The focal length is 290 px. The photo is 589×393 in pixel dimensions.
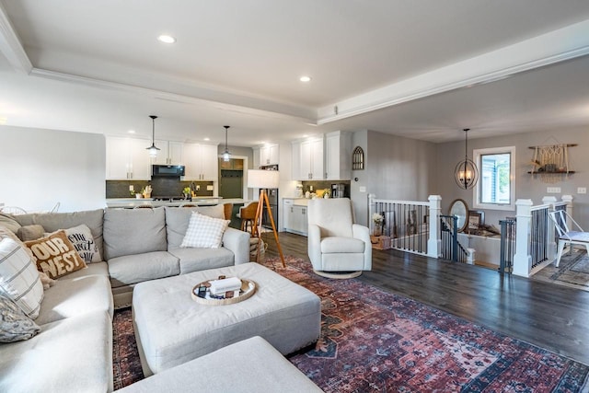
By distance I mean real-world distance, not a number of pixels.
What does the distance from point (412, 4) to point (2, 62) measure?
378cm

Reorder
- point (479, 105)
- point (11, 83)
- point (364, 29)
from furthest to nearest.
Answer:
point (479, 105) → point (11, 83) → point (364, 29)

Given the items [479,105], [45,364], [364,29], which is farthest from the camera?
[479,105]

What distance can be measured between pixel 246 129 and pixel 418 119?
3258 mm

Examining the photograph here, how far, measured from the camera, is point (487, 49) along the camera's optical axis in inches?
116

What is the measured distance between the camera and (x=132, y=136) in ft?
22.1

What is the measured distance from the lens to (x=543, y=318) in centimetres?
267

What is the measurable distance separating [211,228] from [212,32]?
2096 mm

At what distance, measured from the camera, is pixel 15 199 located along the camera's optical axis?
6.02 meters

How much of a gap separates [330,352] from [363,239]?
6.45 ft

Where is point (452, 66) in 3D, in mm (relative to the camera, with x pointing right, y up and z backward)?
(1813, 1490, -3332)

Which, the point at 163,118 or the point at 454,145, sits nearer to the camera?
the point at 163,118

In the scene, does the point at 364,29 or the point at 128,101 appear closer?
the point at 364,29

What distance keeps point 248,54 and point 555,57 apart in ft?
9.40

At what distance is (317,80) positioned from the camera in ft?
12.4

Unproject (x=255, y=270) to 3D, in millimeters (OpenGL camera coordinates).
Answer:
(-358, -674, -2656)

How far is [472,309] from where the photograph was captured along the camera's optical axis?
9.37ft

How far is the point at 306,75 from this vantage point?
142 inches

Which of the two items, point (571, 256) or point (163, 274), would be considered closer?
point (163, 274)

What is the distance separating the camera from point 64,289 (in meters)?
2.13

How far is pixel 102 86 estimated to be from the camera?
3.36 m

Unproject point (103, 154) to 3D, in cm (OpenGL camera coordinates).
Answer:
(-448, 99, -680)

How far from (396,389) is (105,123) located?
6.21 m
